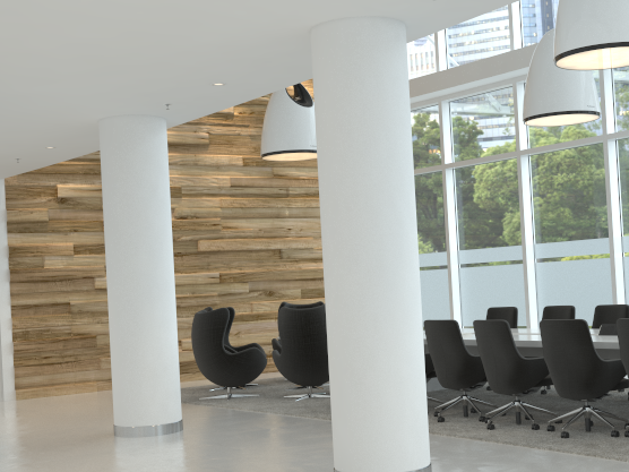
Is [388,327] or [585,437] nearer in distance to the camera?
[388,327]

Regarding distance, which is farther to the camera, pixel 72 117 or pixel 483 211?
pixel 483 211

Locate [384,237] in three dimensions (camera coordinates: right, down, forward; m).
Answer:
(0.46, 0.01, 6.57)

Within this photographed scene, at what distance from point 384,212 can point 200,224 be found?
31.0ft

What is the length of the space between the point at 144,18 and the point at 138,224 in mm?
3588

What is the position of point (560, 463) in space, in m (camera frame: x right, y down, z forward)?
(1.74, 1.61, 6.99)

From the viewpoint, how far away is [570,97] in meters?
11.0

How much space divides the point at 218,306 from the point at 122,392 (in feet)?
20.2

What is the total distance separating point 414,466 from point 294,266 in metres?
10.2

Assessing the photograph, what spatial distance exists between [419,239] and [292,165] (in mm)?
2447

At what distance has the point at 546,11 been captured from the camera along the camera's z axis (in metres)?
14.6

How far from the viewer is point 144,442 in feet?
30.5

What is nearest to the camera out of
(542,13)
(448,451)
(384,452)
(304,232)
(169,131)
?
(384,452)

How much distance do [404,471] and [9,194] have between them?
9434 mm

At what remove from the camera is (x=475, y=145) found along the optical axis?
15.8 m

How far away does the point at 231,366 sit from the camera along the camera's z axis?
40.3ft

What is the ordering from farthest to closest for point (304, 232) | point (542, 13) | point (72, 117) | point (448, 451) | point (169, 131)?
point (304, 232) > point (169, 131) > point (542, 13) > point (72, 117) > point (448, 451)

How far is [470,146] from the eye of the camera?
15.9 m

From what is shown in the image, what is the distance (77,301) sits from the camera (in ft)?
48.2

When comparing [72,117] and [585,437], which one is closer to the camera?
[585,437]

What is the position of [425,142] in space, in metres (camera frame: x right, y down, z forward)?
(1.85, -1.56, 16.65)

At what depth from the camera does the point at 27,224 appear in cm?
1440

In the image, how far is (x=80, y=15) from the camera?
20.7 feet
